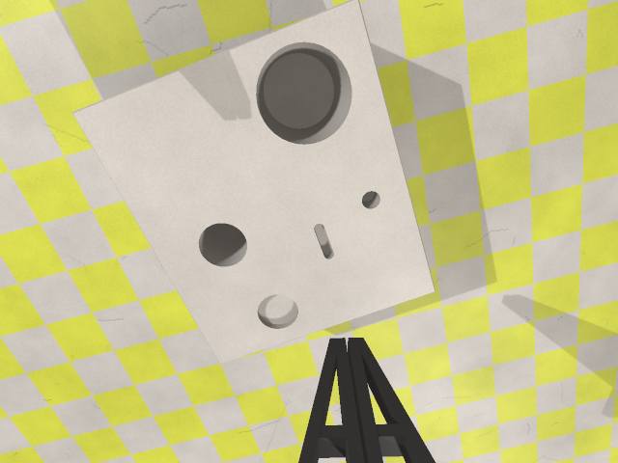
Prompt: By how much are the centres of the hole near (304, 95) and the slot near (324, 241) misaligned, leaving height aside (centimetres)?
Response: 5.4cm.

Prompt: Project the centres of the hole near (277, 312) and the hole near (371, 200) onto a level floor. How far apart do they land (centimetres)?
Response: 6.1cm.

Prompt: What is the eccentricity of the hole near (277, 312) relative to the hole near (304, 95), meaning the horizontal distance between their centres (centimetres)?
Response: 8.6cm.

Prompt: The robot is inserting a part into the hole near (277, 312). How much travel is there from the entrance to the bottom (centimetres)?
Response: 0.3cm.

